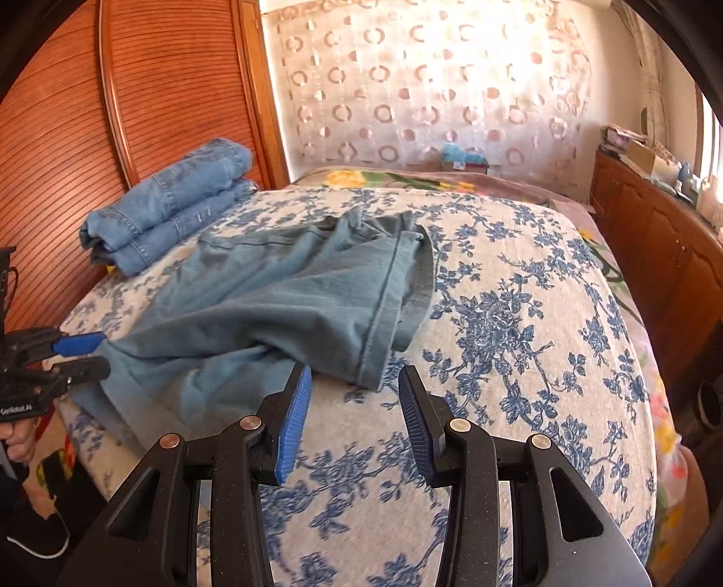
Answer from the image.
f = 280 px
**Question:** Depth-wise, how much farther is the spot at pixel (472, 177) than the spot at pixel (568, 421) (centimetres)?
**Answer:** 102.7 centimeters

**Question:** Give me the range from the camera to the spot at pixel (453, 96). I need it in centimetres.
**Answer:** 144.1 centimeters

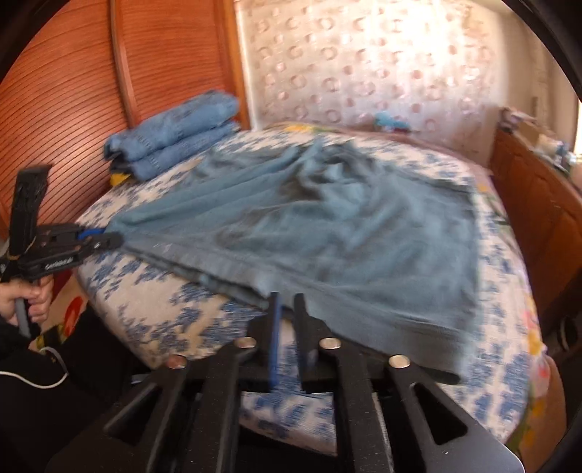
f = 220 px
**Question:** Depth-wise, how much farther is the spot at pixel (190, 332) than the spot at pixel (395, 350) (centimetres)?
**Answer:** 2.7 centimeters

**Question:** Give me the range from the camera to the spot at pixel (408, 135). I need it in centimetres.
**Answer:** 152.1 centimeters

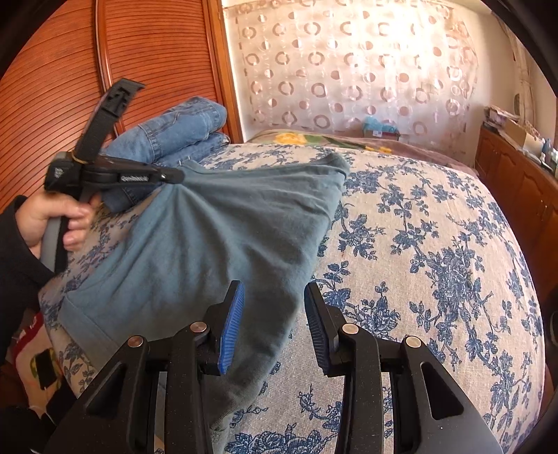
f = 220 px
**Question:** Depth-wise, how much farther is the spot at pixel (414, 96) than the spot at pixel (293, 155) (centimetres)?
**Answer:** 92.9 centimeters

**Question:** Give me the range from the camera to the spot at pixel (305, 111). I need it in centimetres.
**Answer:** 183.7 centimeters

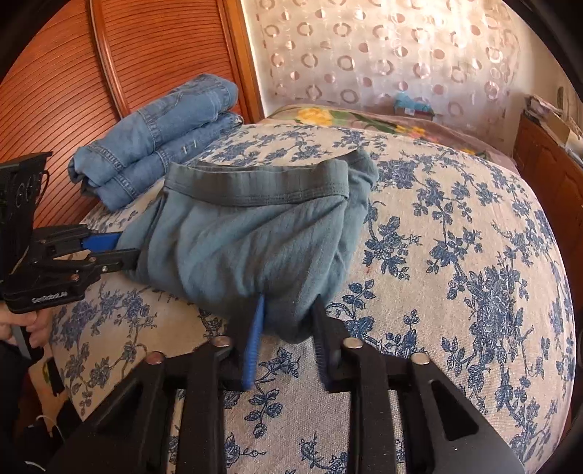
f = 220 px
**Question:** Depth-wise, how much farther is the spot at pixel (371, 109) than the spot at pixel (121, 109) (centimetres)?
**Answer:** 105.6 centimeters

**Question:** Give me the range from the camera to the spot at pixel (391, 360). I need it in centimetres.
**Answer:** 6.8 centimeters

